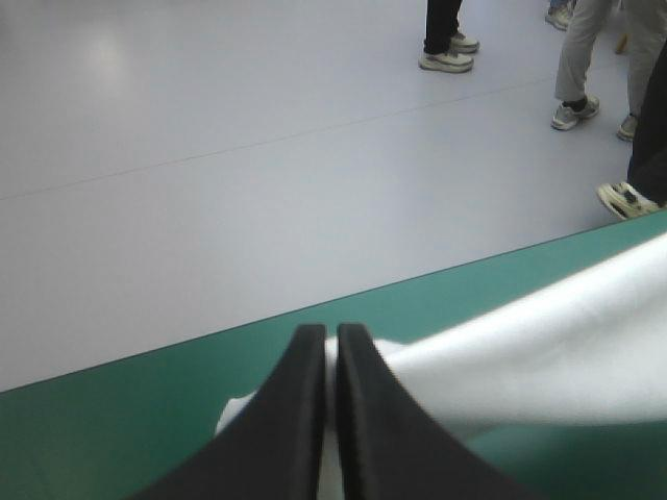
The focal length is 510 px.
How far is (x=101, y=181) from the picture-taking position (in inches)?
78.04

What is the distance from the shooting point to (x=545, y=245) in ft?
2.365

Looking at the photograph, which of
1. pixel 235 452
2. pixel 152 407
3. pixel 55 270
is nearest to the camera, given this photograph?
pixel 235 452

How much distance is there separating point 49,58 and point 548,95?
8.359 feet

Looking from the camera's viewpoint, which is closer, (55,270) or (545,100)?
(55,270)

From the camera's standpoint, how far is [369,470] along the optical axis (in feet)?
0.210

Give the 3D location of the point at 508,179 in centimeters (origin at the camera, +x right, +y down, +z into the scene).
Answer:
(67.1, -16.8, 194.3)

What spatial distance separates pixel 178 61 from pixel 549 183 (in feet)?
6.265

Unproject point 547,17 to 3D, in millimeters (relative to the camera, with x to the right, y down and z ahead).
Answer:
(1262, -1201, 3011)

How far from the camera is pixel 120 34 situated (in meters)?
2.979

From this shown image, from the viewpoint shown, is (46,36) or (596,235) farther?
(46,36)

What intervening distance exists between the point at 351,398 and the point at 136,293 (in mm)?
1617

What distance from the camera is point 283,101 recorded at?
7.834ft

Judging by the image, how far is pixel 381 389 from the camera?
86 mm

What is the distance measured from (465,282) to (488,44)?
2458 millimetres

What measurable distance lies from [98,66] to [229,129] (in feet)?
3.247

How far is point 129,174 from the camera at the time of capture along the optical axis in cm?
200.9

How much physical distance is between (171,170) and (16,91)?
1112 mm

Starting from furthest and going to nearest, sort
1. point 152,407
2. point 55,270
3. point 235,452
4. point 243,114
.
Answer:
point 243,114, point 55,270, point 152,407, point 235,452

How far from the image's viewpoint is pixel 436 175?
1.971 metres

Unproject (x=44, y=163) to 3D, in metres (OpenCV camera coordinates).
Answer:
(-1.139, -0.246, 2.081)

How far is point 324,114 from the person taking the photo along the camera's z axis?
230.2 centimetres

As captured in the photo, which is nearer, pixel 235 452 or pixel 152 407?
pixel 235 452
